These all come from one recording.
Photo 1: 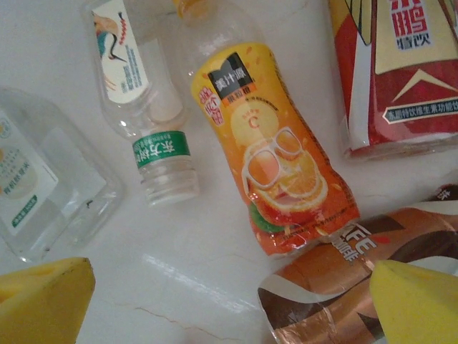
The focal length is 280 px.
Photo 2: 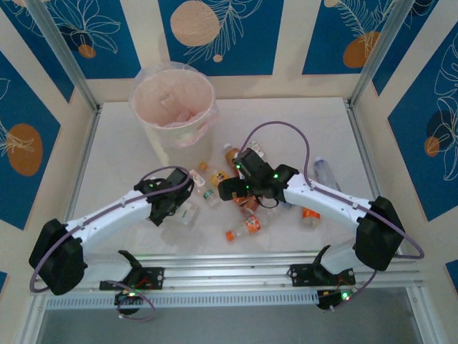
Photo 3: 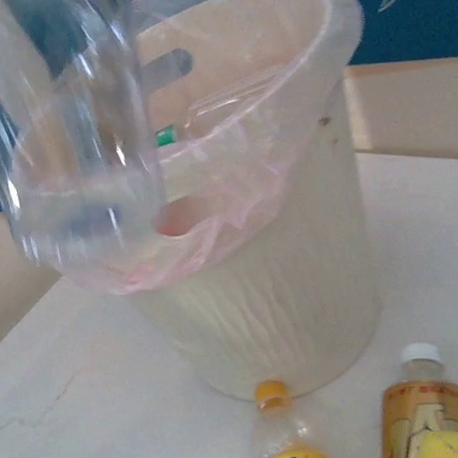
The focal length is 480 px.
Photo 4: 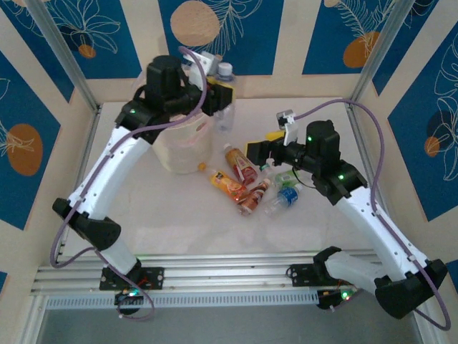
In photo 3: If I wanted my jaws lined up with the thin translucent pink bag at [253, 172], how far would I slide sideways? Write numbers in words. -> right by four centimetres
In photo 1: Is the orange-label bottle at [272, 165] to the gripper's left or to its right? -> right
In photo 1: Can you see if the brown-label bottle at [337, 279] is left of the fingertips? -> no
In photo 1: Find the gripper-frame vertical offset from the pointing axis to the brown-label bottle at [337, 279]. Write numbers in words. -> down by five centimetres
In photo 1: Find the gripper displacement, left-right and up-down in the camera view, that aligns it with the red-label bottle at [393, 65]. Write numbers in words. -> right by eight centimetres / up by six centimetres
